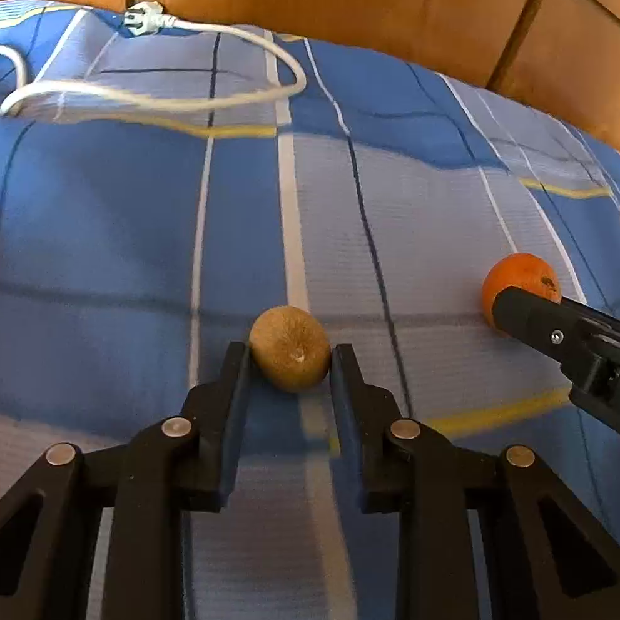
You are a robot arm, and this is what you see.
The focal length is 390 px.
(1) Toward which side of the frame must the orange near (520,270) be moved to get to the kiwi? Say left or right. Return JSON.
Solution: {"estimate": "left"}
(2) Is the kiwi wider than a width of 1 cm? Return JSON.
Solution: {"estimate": true}
